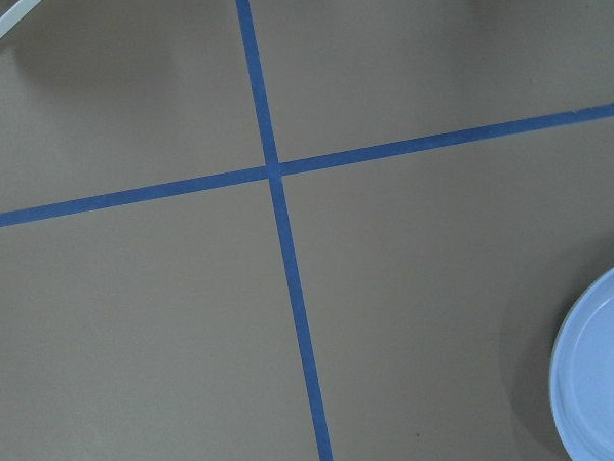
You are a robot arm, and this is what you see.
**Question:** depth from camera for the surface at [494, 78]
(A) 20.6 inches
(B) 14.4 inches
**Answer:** (B) 14.4 inches

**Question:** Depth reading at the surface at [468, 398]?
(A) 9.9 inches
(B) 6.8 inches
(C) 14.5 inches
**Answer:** (C) 14.5 inches

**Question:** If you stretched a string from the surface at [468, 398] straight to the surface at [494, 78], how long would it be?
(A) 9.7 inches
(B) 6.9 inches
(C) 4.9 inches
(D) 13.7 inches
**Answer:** (A) 9.7 inches

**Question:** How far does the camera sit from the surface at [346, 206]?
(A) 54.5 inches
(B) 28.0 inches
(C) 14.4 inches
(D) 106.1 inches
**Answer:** (C) 14.4 inches

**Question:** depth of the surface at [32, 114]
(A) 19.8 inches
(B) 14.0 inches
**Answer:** (B) 14.0 inches

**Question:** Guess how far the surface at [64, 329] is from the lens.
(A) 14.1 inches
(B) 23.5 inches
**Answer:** (A) 14.1 inches

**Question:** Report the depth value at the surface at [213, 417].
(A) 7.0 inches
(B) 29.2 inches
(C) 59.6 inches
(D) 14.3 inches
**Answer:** (D) 14.3 inches

